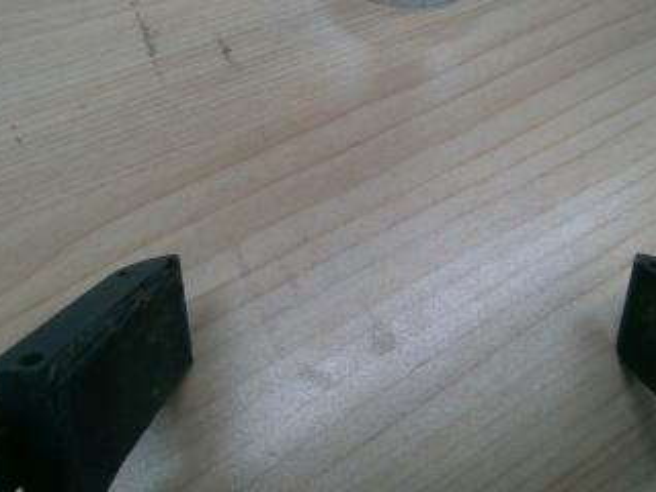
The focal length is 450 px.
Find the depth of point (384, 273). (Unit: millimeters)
103
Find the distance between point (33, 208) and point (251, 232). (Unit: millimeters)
57
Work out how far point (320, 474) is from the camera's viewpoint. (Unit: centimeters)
8.6
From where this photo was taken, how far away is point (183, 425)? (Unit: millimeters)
92
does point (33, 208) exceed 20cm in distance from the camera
Nope
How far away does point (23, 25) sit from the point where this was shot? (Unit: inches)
5.9
